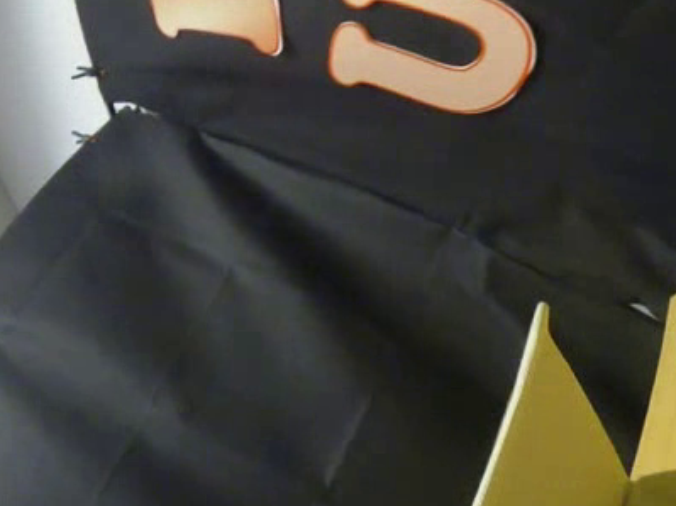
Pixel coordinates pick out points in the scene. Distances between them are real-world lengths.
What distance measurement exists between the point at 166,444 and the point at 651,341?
92.8cm

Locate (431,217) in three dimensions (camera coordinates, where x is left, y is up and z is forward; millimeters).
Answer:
(-182, 85, 1107)

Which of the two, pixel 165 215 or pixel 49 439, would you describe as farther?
pixel 165 215

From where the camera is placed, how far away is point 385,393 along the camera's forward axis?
3.073 feet

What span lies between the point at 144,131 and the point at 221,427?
90.4cm

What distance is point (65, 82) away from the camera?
1.664 meters

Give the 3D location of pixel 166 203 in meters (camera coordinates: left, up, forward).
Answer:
(0.382, 0.142, 1.218)

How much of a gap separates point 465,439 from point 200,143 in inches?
38.70

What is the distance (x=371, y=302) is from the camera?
105.2 cm

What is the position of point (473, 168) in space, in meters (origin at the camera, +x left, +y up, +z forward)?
(-0.232, 0.180, 0.966)

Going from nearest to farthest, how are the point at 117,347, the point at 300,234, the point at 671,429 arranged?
the point at 671,429, the point at 117,347, the point at 300,234

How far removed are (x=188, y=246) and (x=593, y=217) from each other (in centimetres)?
78.8

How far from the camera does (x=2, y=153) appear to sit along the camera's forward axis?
2.546 m

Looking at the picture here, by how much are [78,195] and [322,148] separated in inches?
24.20

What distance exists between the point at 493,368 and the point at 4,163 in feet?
9.300

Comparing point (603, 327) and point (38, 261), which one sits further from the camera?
point (38, 261)

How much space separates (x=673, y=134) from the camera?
667 millimetres

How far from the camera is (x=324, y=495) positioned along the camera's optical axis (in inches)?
32.82

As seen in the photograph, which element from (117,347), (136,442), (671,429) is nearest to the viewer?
(671,429)

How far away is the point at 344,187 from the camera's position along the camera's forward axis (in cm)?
116.8

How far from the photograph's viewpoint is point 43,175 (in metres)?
2.426

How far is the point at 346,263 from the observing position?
109.8 centimetres

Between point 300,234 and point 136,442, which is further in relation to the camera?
point 300,234
